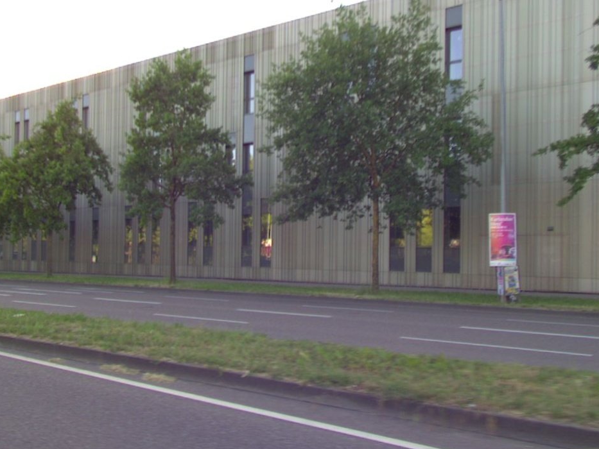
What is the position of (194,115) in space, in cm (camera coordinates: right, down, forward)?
(-515, -518, 3090)

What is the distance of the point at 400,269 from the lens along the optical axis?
98.4ft

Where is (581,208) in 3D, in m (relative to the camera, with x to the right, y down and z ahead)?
(10.81, -0.59, 25.72)

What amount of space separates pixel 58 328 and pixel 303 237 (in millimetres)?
23815

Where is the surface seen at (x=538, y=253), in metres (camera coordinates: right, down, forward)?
(9.51, 1.13, 26.55)

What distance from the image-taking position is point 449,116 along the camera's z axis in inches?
853

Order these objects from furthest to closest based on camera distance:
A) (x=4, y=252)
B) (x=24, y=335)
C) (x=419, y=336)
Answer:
(x=4, y=252), (x=419, y=336), (x=24, y=335)

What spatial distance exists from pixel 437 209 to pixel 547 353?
2021 cm

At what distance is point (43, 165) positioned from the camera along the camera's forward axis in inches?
1340

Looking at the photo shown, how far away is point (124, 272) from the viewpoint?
40.9 m

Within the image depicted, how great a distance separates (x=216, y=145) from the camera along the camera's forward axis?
98.7 feet

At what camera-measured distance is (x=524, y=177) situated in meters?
26.9

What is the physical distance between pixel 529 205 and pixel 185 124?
15.4 m

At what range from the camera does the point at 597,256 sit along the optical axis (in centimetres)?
2533

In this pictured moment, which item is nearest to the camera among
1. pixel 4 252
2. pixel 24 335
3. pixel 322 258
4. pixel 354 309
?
pixel 24 335

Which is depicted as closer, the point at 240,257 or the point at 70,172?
the point at 70,172

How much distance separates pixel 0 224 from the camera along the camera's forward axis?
41.5 m

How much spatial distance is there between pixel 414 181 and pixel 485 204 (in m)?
6.60

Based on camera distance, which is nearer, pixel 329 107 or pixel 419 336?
pixel 419 336

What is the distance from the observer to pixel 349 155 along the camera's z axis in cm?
2324

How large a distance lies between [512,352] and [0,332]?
24.3ft

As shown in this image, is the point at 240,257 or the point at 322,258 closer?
the point at 322,258

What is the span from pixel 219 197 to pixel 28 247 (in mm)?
24857
